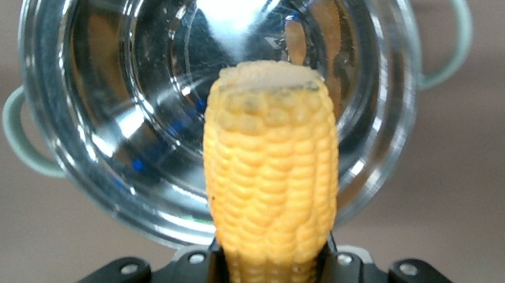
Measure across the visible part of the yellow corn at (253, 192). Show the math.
Actual span: about 4.1 cm
Edge pixels: (207, 192), (336, 192)
Apparent span = 336 - 207 = 129 px
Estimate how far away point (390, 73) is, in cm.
21.9
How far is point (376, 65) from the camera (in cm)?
23.2
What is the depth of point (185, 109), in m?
0.320
